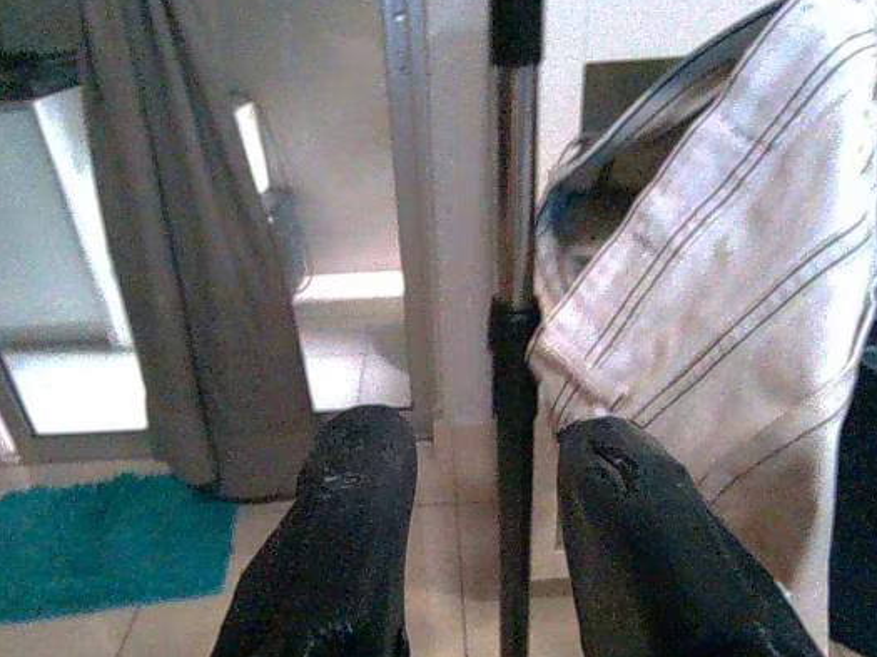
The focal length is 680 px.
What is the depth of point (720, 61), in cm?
30.2
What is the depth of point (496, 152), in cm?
31.9
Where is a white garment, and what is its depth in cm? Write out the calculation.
Pixel: (710, 326)
Endpoints: (540, 302), (870, 323)
Span in the image = sqrt((870 - 540)**2 + (323 - 302)**2) = 331 px
Physical span ~ 14.2 cm
Depth = focal length * physical span / span in the image = 680 * 14.2 / 331 = 29.2 cm
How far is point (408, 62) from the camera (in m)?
1.019
